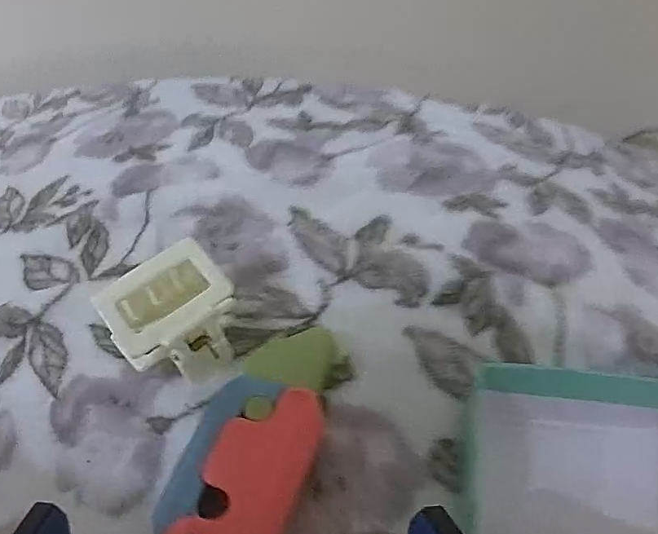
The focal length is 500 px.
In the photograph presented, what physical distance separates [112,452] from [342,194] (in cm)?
17.7

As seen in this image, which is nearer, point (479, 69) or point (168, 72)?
point (479, 69)

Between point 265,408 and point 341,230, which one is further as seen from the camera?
point 341,230

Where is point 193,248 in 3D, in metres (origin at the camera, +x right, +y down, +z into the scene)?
(-0.057, -0.009, 0.207)

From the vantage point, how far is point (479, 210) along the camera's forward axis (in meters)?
0.269

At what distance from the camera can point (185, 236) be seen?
254 millimetres

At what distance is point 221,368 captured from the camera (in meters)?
0.199

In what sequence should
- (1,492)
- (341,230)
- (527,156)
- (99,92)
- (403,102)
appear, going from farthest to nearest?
(99,92) → (403,102) → (527,156) → (341,230) → (1,492)

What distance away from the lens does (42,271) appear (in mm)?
241

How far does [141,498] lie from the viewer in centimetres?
15.8

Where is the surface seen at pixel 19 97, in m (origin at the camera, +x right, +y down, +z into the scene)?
(-0.300, -0.192, 0.425)

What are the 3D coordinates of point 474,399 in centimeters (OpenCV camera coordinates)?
(4.9, 4.1, 15.7)

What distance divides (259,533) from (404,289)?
4.98 inches

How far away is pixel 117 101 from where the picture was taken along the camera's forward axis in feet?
1.237

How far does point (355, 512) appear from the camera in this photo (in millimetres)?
158

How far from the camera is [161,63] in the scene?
0.413 meters

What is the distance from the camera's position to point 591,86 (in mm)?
346

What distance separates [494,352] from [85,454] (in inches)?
6.86

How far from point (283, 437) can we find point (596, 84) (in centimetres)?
36.4

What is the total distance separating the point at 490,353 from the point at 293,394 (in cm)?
9.0

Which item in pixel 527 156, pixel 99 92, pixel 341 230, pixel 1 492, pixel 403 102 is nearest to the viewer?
pixel 1 492

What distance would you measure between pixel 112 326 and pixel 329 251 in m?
0.106

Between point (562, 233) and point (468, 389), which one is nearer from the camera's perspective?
point (468, 389)
